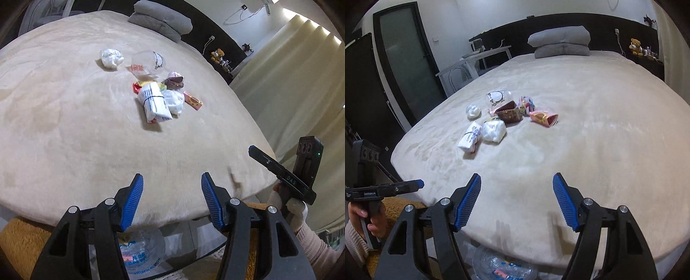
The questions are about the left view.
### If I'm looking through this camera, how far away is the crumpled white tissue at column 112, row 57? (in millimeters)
~225 mm

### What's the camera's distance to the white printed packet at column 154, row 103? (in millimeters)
~199 mm

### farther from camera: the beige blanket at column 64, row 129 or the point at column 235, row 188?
The point at column 235, row 188

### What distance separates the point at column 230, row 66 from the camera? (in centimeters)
~196.5 cm

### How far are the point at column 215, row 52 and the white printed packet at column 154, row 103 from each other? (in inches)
~84.7 in

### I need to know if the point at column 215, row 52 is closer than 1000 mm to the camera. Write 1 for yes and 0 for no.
0

